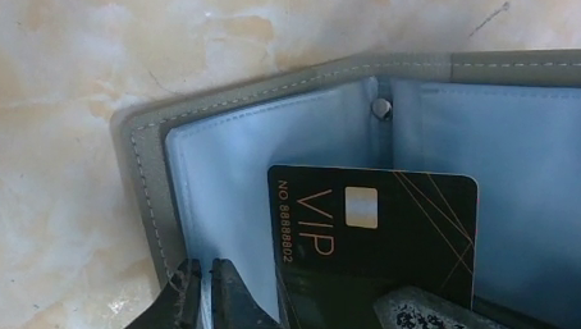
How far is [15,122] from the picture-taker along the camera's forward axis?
123 mm

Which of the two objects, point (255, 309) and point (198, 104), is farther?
point (198, 104)

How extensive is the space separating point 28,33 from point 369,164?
0.104m

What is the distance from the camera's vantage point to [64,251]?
0.136 meters

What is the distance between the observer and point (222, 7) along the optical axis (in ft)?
0.469

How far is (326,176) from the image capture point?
0.151 metres

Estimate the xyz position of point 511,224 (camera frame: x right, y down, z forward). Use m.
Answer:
(0.055, 0.016, 0.149)

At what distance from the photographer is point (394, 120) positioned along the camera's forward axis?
171 mm

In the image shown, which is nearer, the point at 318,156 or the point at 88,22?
the point at 88,22

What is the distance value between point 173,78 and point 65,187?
0.039 meters

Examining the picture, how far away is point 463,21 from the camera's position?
18.4cm

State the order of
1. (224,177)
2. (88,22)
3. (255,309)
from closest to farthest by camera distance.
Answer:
1. (255,309)
2. (88,22)
3. (224,177)

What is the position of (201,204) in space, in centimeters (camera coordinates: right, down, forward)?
(-2.4, 1.0, 14.4)

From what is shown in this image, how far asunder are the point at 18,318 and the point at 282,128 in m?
0.087

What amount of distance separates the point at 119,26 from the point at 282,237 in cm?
7.3

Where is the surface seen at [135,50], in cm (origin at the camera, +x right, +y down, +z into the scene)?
(-3.8, -2.8, 13.4)

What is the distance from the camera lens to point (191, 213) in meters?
0.143

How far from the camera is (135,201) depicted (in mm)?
142

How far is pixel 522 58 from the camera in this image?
0.474 ft

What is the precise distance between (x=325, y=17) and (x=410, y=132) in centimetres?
4.1

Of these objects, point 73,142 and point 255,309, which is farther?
point 73,142

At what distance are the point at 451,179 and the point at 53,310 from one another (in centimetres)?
10.7

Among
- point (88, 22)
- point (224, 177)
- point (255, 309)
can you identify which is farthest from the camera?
point (224, 177)
